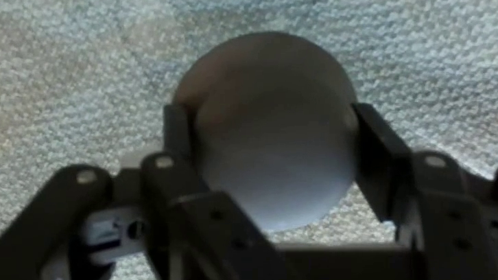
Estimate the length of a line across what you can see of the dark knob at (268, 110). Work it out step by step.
Actual size ≈ 6.2 cm
Edges: (243, 35), (306, 224)
Apparent size = √((306 − 243)² + (224 − 35)²) = 199 px
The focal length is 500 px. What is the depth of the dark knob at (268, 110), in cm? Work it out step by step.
Distance = focal length × actual size ÷ apparent size = 500 × 6.2 ÷ 199 = 15.6 cm
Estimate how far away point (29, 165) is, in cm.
20.7
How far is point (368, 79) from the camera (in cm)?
19.7
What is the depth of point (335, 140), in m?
0.147
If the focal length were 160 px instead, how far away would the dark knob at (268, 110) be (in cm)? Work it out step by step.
Distance = focal length × actual size ÷ apparent size = 160 × 6.2 ÷ 199 = 5.0 cm
